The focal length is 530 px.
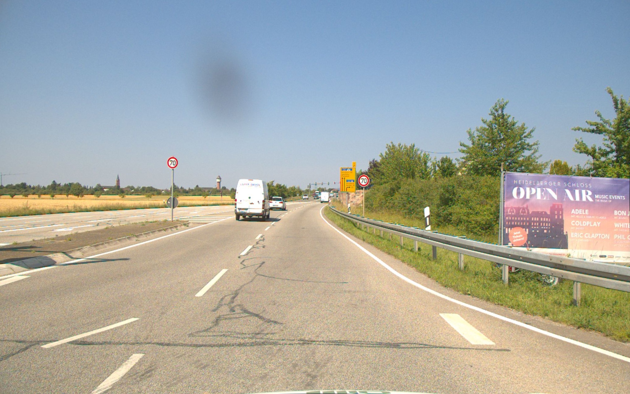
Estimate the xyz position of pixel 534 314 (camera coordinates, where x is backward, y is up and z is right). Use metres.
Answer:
(-7.25, -1.58, 2.93)

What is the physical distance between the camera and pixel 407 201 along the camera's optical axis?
35263 mm

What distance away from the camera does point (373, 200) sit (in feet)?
162

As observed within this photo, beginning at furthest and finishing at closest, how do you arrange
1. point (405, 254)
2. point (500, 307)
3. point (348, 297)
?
point (405, 254)
point (348, 297)
point (500, 307)

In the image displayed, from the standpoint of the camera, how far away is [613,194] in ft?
37.3

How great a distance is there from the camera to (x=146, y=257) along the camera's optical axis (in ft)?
43.4

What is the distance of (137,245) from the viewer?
1611 cm

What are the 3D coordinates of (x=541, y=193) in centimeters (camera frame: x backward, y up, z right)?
(-1130, 0, 472)

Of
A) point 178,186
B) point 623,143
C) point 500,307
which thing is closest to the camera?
point 500,307

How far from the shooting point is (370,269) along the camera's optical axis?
38.4 feet

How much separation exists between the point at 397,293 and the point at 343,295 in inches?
36.1

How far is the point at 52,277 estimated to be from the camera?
9693 millimetres

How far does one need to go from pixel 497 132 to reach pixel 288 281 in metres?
21.9

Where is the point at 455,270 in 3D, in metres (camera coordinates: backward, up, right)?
(-11.08, -1.53, 2.84)

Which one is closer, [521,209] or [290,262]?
[521,209]

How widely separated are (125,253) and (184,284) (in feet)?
17.3

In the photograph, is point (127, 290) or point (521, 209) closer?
point (127, 290)

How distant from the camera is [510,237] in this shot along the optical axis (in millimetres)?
11221

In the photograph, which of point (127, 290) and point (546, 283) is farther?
point (546, 283)

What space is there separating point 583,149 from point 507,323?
56.4 feet

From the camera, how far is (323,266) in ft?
39.9

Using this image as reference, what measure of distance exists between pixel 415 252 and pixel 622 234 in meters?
4.90

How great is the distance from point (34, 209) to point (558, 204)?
43523 mm
